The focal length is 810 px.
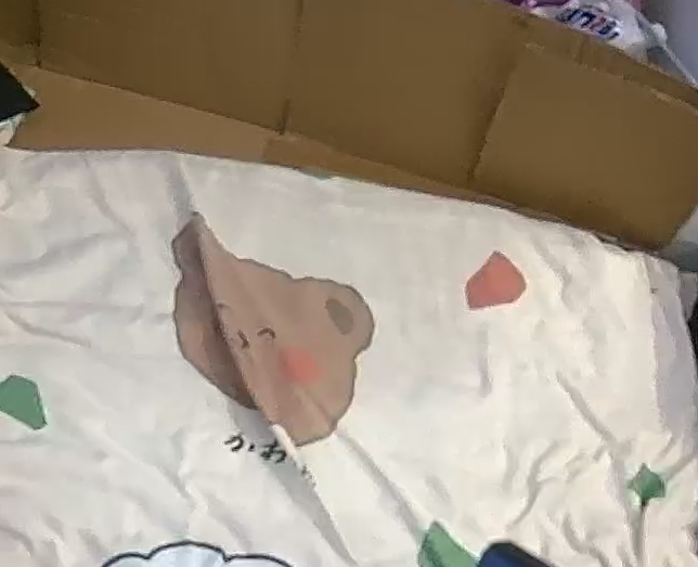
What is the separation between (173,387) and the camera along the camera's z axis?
583mm

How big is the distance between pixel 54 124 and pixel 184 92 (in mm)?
135

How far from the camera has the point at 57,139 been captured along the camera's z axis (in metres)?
0.74

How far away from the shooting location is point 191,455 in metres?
0.55

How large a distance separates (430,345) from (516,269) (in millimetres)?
130

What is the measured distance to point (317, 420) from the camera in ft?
1.93

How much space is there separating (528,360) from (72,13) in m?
0.55

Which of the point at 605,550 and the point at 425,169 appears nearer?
the point at 605,550

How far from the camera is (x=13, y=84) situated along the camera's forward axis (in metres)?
0.74

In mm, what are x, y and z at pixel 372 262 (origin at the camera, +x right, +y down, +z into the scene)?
(21, -18, 704)

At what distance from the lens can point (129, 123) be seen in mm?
767

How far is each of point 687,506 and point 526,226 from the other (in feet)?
0.99

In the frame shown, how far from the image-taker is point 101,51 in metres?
0.77

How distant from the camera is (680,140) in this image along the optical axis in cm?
69.4

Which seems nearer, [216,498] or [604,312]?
[216,498]

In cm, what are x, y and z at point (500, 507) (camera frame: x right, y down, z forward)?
(11.7, 16.5, 58.1)

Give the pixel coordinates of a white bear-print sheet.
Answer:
(332,379)
